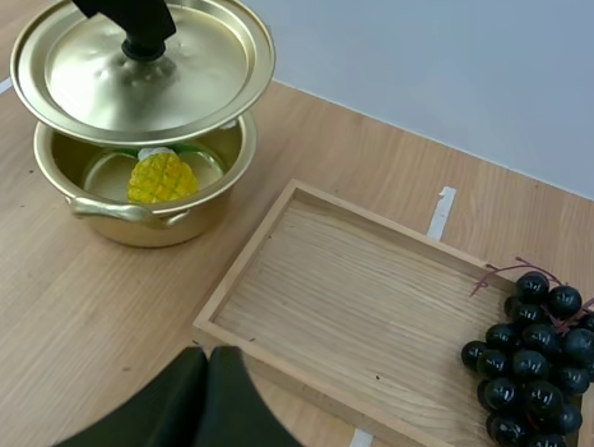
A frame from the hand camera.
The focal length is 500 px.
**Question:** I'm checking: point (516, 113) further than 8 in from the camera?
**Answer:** yes

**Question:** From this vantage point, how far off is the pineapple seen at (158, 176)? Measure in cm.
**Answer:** roughly 36.8 cm

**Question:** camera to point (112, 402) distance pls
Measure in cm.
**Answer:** roughly 31.5 cm

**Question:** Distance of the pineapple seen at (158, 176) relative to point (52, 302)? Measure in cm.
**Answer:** roughly 12.1 cm

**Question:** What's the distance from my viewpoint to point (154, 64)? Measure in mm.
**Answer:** roughly 324 mm

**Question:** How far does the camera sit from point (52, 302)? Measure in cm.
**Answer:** roughly 35.3 cm

